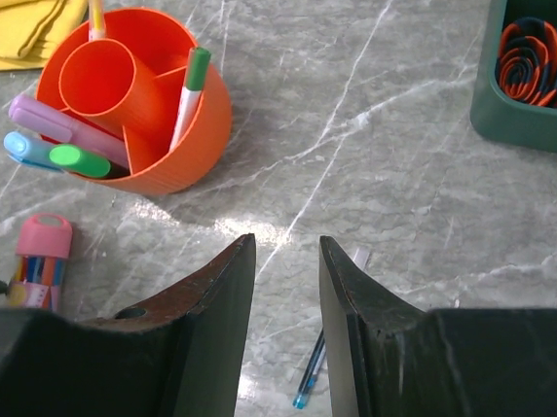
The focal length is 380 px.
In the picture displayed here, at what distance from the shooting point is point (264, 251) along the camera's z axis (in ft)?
1.16

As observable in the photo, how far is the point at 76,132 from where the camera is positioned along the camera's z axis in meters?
0.31

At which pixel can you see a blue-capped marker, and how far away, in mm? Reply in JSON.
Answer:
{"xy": [23, 149], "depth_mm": 256}

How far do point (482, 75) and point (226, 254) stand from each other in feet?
0.94

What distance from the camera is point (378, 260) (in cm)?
33.3

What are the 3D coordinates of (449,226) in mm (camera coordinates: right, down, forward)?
(149, 16, 327)

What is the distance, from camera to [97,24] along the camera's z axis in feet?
1.01

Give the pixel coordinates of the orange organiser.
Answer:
[165,151]

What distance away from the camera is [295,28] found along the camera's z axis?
398 mm

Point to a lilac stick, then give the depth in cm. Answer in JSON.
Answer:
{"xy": [48, 120], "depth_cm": 30.2}

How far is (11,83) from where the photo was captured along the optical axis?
17.93 inches

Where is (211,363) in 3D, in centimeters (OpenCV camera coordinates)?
(-1.5, 3.4, 8.6)

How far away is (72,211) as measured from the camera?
0.40m

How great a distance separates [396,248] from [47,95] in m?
0.33

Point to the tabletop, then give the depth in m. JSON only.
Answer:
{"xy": [389, 180], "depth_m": 0.346}

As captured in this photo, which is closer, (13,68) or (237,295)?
(237,295)

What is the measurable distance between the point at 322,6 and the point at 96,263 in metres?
0.35

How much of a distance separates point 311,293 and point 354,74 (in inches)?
8.52

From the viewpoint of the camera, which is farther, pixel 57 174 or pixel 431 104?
pixel 57 174

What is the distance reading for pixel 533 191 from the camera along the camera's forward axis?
1.047ft

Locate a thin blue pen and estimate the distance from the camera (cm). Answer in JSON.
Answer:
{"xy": [311, 366], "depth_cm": 31.9}

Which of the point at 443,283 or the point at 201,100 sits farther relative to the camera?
the point at 443,283

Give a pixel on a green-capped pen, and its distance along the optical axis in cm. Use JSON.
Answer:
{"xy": [189, 92], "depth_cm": 28.8}
